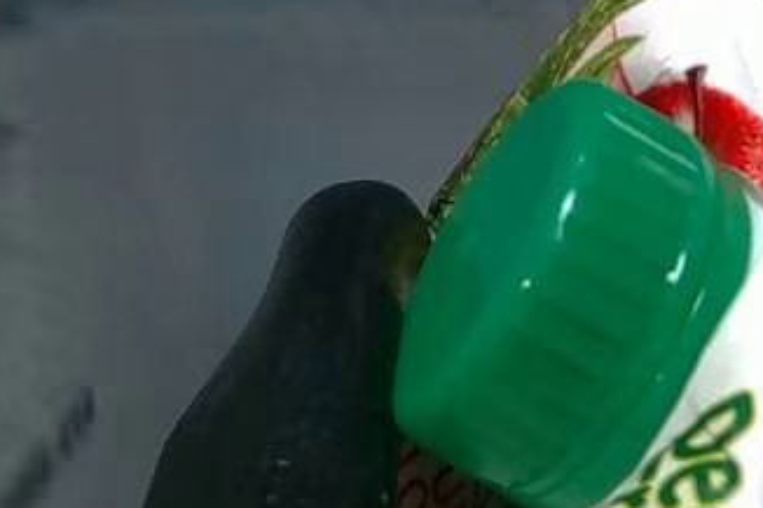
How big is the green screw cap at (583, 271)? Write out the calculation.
True size ≈ 2.8 cm
Edge pixels: (465, 472), (671, 124)
Size in pixels = √((671 − 465)² + (472 − 124)²) = 404 px
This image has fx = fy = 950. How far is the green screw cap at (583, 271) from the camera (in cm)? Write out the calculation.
Distance from the camera = focal length × true size / size in pixels = 950 × 2.8 / 404 = 6.6 cm
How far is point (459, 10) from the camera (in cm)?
27.6
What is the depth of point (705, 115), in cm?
7.4
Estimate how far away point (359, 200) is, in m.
0.08
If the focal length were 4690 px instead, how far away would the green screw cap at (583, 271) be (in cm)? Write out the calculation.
Distance from the camera = focal length × true size / size in pixels = 4690 × 2.8 / 404 = 32.5 cm
